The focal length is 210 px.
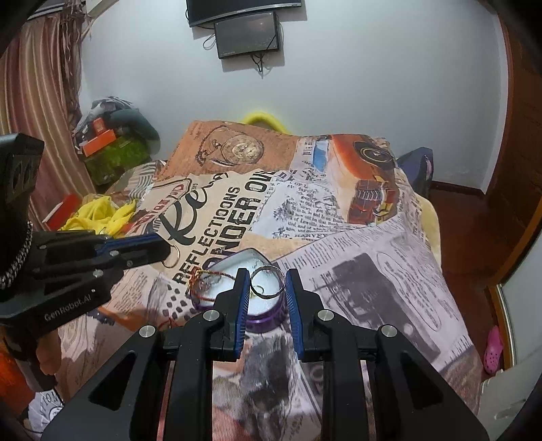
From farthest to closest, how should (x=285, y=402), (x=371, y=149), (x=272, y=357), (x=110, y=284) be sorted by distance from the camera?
(x=371, y=149) → (x=272, y=357) → (x=285, y=402) → (x=110, y=284)

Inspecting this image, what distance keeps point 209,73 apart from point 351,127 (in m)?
1.054

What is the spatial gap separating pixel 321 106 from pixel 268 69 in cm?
43.1

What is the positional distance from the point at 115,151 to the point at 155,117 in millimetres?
442

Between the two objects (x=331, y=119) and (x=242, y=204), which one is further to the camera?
(x=331, y=119)

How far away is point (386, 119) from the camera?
44.08 inches

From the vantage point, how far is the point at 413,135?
1.123 metres

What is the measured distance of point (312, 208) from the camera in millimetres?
358

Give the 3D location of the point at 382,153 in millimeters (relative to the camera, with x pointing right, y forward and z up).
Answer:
(395, 588, 237)

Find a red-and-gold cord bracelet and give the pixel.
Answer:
[200,283]

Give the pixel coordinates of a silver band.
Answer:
(267, 282)

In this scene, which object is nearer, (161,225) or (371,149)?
(161,225)

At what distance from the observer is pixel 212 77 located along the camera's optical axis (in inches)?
45.64

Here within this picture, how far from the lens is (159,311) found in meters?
0.219

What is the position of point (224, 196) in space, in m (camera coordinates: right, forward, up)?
(-0.075, 0.385, 0.052)

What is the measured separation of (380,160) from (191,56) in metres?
1.402

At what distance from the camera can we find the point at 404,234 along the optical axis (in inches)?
11.46

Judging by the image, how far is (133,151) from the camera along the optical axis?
4.620ft

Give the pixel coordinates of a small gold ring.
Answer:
(172, 257)

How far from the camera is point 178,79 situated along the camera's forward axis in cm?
118.1
